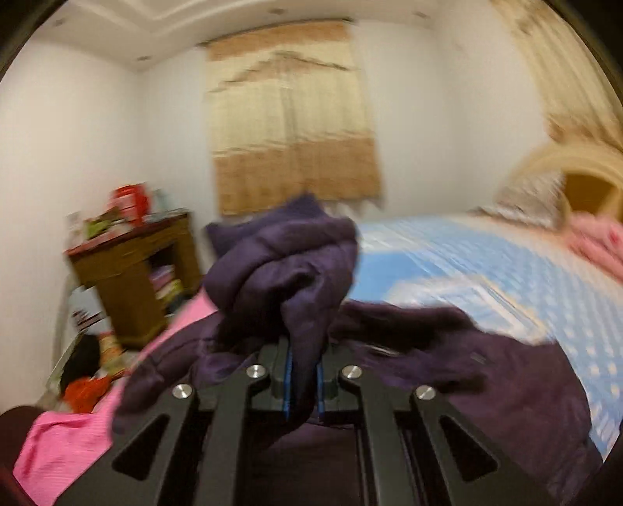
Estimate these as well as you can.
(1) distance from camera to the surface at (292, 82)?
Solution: The depth is 165.3 centimeters.
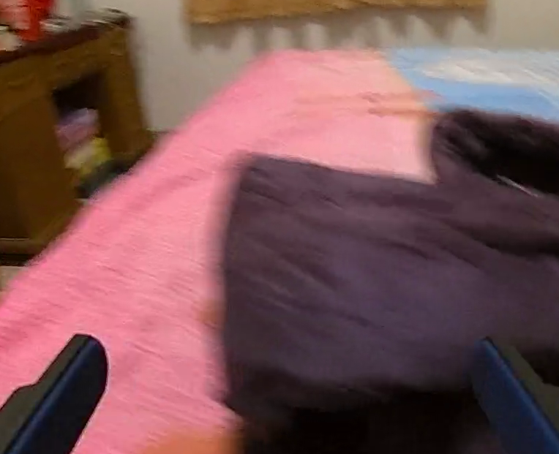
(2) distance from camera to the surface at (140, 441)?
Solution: The depth is 23.5 centimeters.
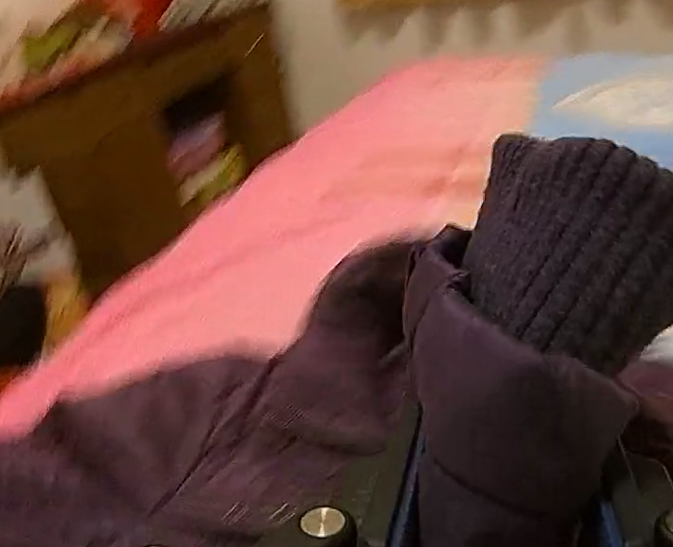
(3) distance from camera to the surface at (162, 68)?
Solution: The depth is 172.7 centimeters.
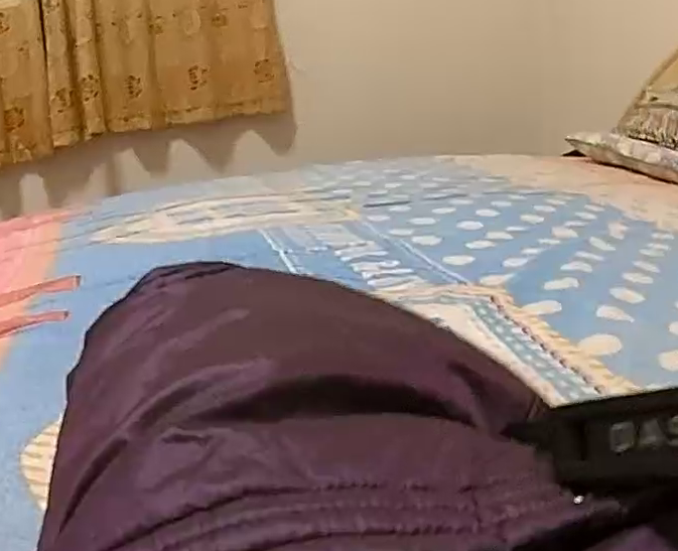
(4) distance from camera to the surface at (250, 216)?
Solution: The depth is 88.3 centimeters.
